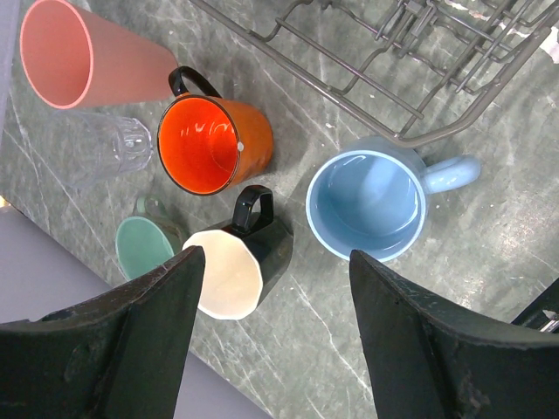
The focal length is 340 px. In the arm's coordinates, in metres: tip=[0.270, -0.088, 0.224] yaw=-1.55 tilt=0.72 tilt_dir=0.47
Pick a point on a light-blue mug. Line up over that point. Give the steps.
Light-blue mug: pixel (368, 195)
Where the gripper would land: (359, 184)
Offset right in the picture ≈ 0.009 m
Offset up in the picture ≈ -0.011 m
Picture right, in the arm's axes = (cos(yaw), sin(yaw)) = (cos(-1.55), sin(-1.55)) = (0.021, -1.000)
Picture up, in the arm's axes = (-sin(yaw), cos(yaw)) = (1.000, 0.021)
Move = offset right × picture right + offset up × picture up = 0.009 × (0.021, -1.000) + (-0.011) × (1.000, 0.021) = (-0.011, -0.009) m
Target = tip + move = (0.270, -0.088) + (-0.011, -0.009) = (0.259, -0.097) m
Distance to move = √((-0.011)² + (-0.009)²) = 0.014 m
Lined up before the move (within 0.02 m)? 0.014 < 0.02, so yes
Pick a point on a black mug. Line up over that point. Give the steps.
Black mug: pixel (249, 248)
Where the gripper would land: (359, 184)
Offset right in the picture ≈ -0.071 m
Offset up in the picture ≈ -0.042 m
Picture right, in the arm's axes = (cos(yaw), sin(yaw)) = (cos(-1.55), sin(-1.55)) = (0.021, -1.000)
Picture up, in the arm's axes = (-sin(yaw), cos(yaw)) = (1.000, 0.021)
Move = offset right × picture right + offset up × picture up = -0.071 × (0.021, -1.000) + (-0.042) × (1.000, 0.021) = (-0.043, 0.070) m
Target = tip + move = (0.270, -0.088) + (-0.043, 0.070) = (0.227, -0.018) m
Distance to move = √((-0.043)² + 0.070²) = 0.082 m
Lined up before the move (within 0.02 m)? 0.082 ≥ 0.02, so no
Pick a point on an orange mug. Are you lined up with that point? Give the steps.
Orange mug: pixel (216, 143)
Where the gripper would land: (359, 184)
Offset right in the picture ≈ -0.159 m
Offset up in the picture ≈ 0.038 m
Picture right, in the arm's axes = (cos(yaw), sin(yaw)) = (cos(-1.55), sin(-1.55)) = (0.021, -1.000)
Picture up, in the arm's axes = (-sin(yaw), cos(yaw)) = (1.000, 0.021)
Move = offset right × picture right + offset up × picture up = -0.159 × (0.021, -1.000) + 0.038 × (1.000, 0.021) = (0.035, 0.160) m
Target = tip + move = (0.270, -0.088) + (0.035, 0.160) = (0.305, 0.072) m
Distance to move = √(0.035² + 0.160²) = 0.164 m
Lined up (within 0.02 m)? 0.164 ≥ 0.02, so no
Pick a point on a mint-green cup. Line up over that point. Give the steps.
Mint-green cup: pixel (150, 239)
Where the gripper would land: (359, 184)
Offset right in the picture ≈ -0.259 m
Offset up in the picture ≈ -0.084 m
Picture right, in the arm's axes = (cos(yaw), sin(yaw)) = (cos(-1.55), sin(-1.55)) = (0.021, -1.000)
Picture up, in the arm's axes = (-sin(yaw), cos(yaw)) = (1.000, 0.021)
Move = offset right × picture right + offset up × picture up = -0.259 × (0.021, -1.000) + (-0.084) × (1.000, 0.021) = (-0.089, 0.257) m
Target = tip + move = (0.270, -0.088) + (-0.089, 0.257) = (0.181, 0.169) m
Distance to move = √((-0.089)² + 0.257²) = 0.272 m
Lined up before the move (within 0.02 m)? 0.272 ≥ 0.02, so no
